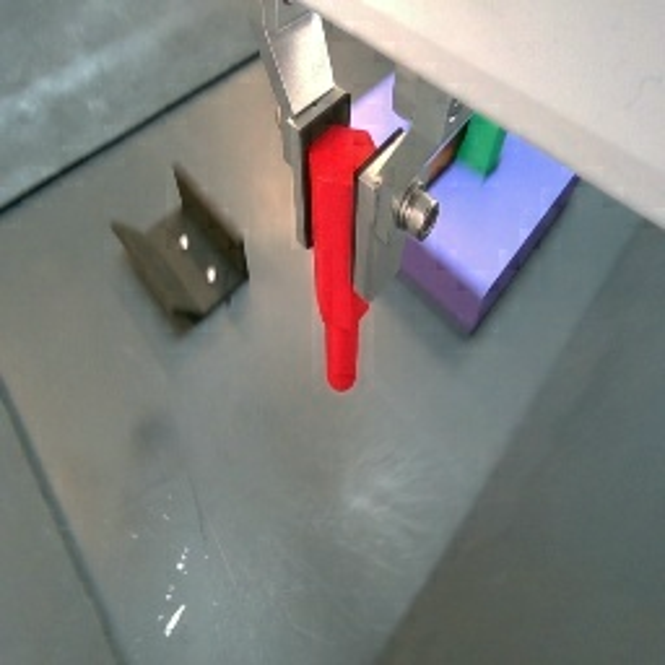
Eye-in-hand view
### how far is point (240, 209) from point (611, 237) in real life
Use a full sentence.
Measured in 3D, the distance from point (611, 237) to point (240, 209) is 434 millimetres.

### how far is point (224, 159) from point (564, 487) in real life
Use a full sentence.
Measured in 3D, the distance from point (564, 487) to point (224, 159) is 457 millimetres.

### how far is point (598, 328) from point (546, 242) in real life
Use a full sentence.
Measured in 3D, the distance from point (546, 242) to point (598, 328) is 105 millimetres.

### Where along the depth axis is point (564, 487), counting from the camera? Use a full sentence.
Judging by eye, point (564, 487) is 283 millimetres from the camera.

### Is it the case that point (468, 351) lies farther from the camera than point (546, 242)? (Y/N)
N

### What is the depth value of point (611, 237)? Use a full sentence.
In this image, the depth of point (611, 237) is roughly 465 millimetres.

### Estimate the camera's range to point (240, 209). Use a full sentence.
The photo places point (240, 209) at a depth of 483 millimetres.

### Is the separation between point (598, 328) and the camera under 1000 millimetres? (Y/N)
Y

